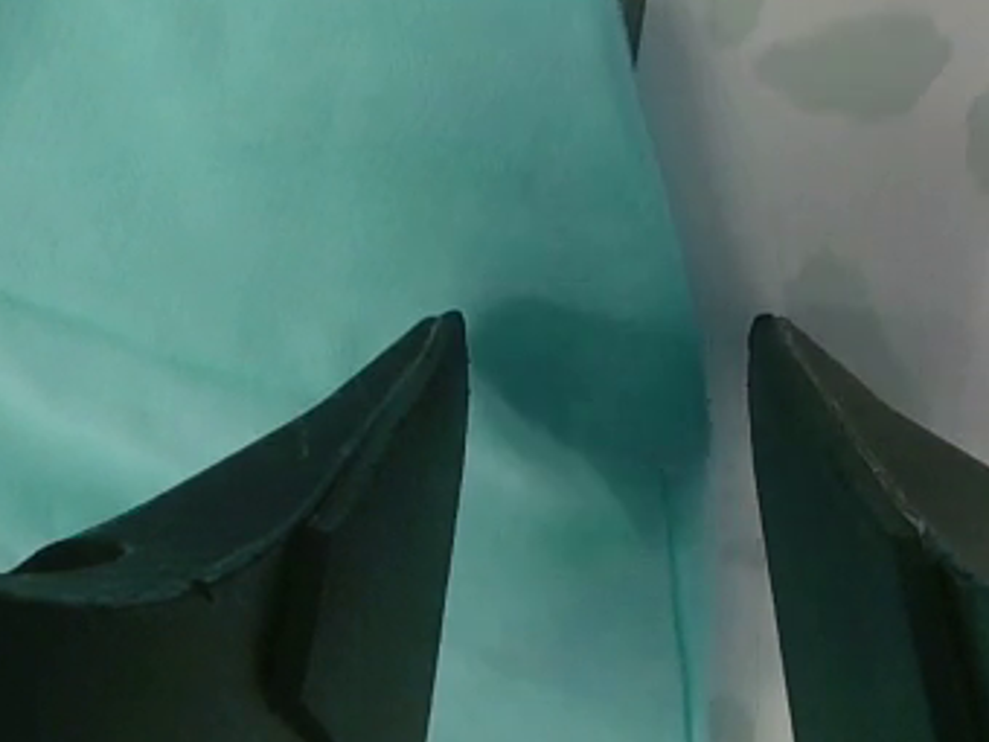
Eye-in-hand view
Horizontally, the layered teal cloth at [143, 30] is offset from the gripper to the left.
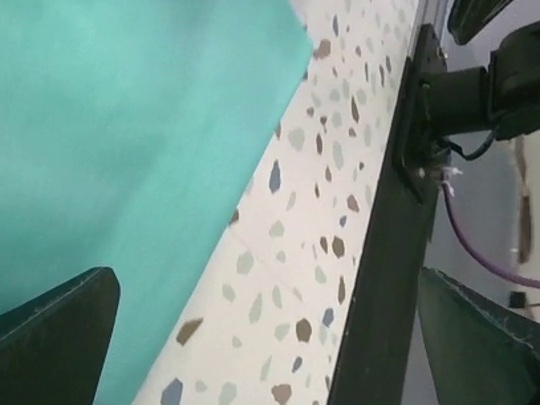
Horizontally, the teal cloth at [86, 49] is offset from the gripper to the left.
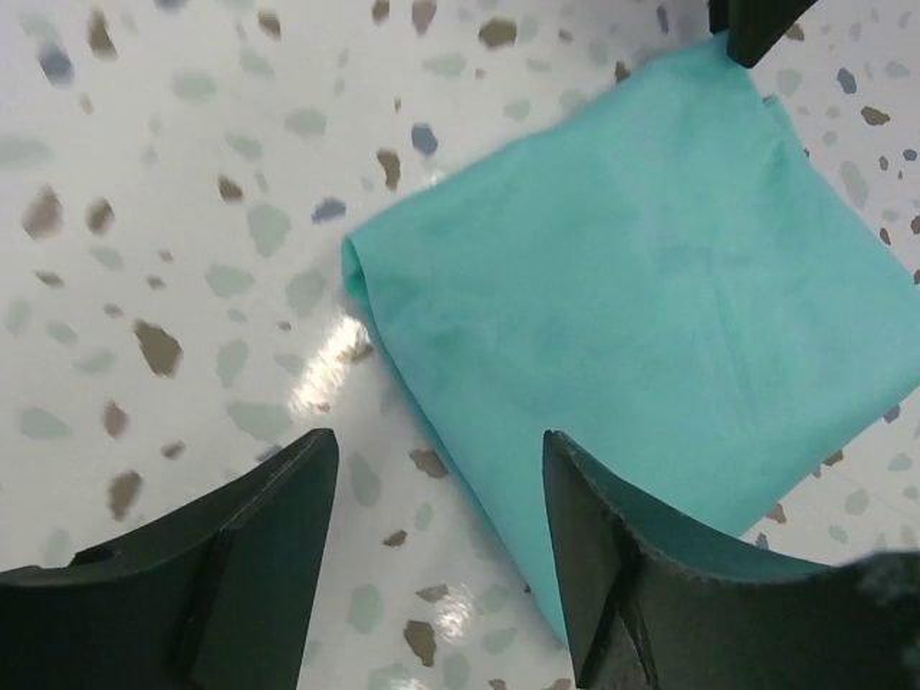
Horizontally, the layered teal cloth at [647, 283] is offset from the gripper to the right.
